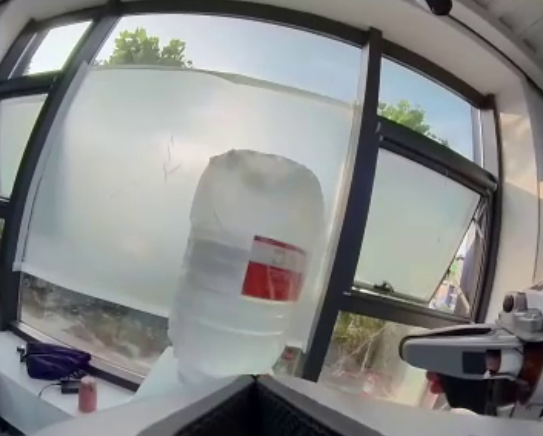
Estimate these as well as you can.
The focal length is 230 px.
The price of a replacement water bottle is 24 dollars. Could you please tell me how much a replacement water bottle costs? A replacement water bottle costs 24 dollars.
Can you tell me whether the red label at 274,279 or pixel 125,165 is closer to the camera? red label at 274,279
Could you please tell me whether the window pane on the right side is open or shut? Tilted open
I want to know how far pixel 174,76 is from the camera. Give it in centimeters. 115.4
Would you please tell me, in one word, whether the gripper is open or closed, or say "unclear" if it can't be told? Unclear
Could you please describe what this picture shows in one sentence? A large translucent plastic bottle with a red and white label stands in front of dark-framed windows, with a purple item and a small pinkish cylinder on the sill to the left and a mechanical device at the right.
